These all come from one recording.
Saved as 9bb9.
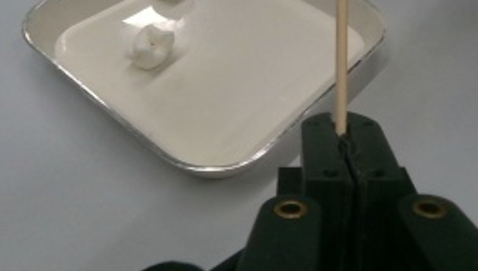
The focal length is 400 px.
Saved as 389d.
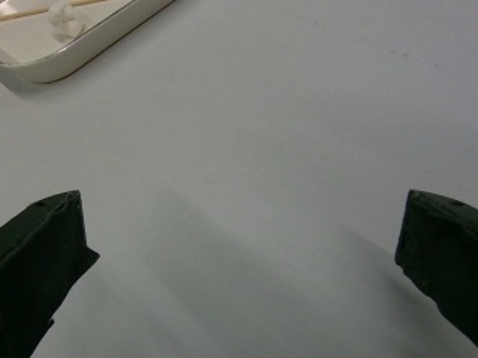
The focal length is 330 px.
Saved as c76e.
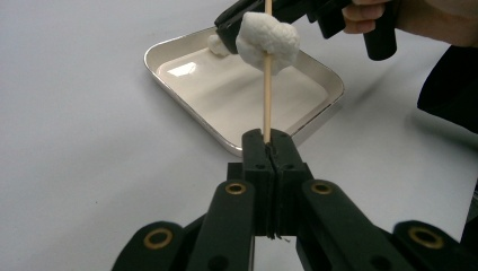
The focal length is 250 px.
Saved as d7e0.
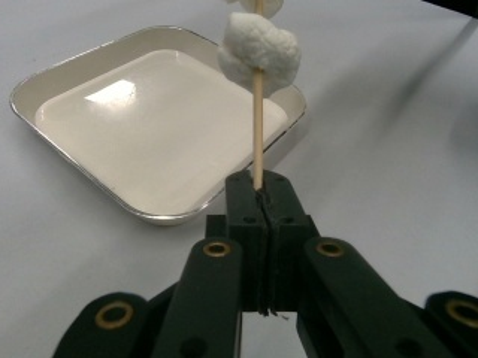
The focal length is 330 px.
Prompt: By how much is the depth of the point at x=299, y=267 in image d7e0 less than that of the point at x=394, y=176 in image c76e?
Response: 0.122 metres.

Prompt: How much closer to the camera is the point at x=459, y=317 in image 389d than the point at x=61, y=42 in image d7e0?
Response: 0.190 metres.

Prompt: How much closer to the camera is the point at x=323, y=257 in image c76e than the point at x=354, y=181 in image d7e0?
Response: 0.149 metres.

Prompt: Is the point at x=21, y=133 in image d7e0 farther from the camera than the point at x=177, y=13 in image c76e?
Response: No.

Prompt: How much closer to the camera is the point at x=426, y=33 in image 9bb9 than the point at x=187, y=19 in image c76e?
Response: 0.067 metres.

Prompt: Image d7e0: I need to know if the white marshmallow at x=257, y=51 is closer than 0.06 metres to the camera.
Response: No.

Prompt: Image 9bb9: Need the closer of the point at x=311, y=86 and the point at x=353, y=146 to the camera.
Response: The point at x=353, y=146.

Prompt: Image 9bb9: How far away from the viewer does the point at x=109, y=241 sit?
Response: Approx. 0.161 metres.

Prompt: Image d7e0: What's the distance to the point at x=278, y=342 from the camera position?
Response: Approx. 0.142 metres.

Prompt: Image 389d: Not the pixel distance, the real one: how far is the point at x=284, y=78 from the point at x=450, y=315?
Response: Approx. 0.121 metres.

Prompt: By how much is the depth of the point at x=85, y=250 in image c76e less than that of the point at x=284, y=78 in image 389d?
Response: 0.033 metres.

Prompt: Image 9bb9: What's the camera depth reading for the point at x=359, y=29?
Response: Approx. 0.230 metres.

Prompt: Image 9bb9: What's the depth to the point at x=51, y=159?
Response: Approx. 0.184 metres.

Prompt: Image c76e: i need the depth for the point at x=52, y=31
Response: Approx. 0.244 metres.

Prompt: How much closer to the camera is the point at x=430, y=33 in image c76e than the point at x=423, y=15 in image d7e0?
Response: 0.200 metres.

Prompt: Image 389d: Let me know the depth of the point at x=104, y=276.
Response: Approx. 0.115 metres.

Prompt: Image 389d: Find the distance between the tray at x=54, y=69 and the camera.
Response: Approx. 0.176 metres.

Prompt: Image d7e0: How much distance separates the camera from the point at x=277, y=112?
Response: Approx. 0.240 metres.

